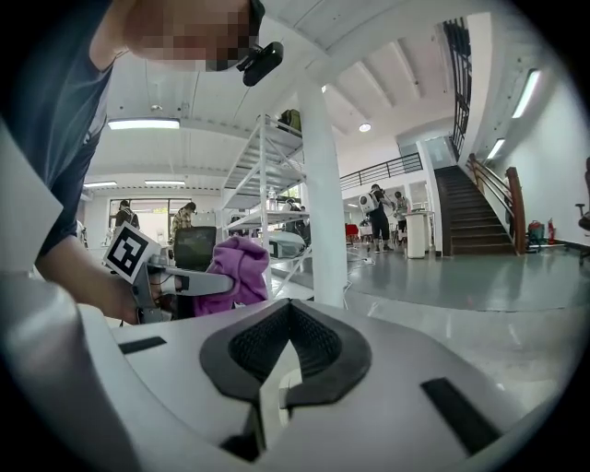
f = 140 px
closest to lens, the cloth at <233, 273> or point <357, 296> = cloth at <233, 273>
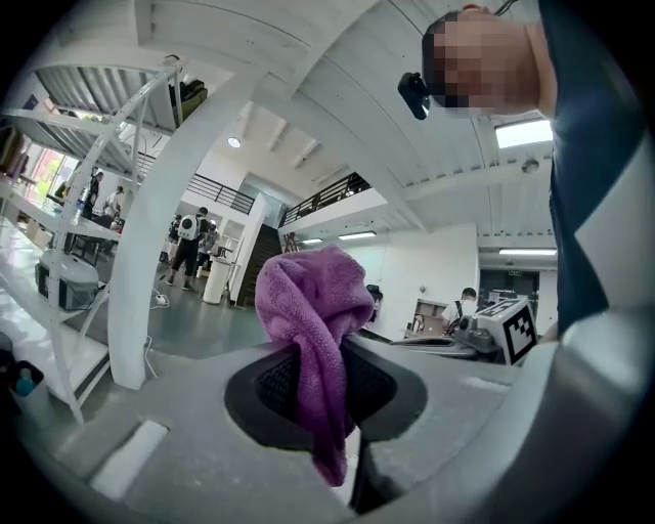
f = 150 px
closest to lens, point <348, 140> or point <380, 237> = point <348, 140>
